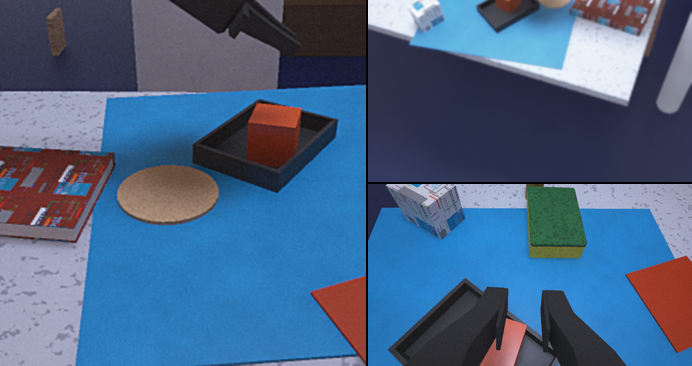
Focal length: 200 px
1. How far apart are the fingertips and the tile at (668, 298), in cm?
23.2 centimeters.
2. The sponge at (554, 223) is on the left or the right of the end effector?
Right.
3. How far does the arm still need to advance before the fingertips are even with the sponge at (554, 223), in cm?
17.8 centimeters.
